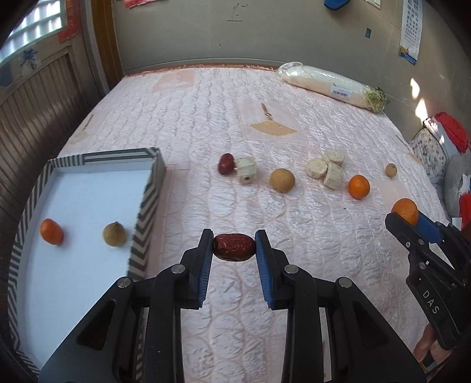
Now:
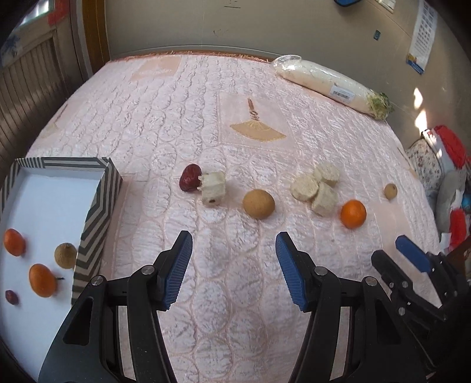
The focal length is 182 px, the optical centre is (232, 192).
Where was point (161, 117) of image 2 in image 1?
[190, 121]
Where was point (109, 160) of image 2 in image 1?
[157, 149]
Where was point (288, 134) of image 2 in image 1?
[298, 130]
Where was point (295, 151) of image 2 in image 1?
[305, 142]
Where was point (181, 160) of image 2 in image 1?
[215, 152]
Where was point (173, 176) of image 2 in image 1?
[210, 165]
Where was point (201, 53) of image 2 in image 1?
[212, 66]
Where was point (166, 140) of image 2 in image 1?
[199, 138]
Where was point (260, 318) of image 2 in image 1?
hidden
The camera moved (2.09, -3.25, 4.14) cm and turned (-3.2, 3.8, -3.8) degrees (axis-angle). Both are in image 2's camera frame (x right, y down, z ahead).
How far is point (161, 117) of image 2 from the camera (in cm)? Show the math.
Same point in image 1: (190, 121)
Lens distortion: too large to triangulate
Estimated depth: about 22.1 cm
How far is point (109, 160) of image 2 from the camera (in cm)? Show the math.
Same point in image 1: (157, 149)
Lens distortion: too large to triangulate
Estimated depth: about 13.5 cm
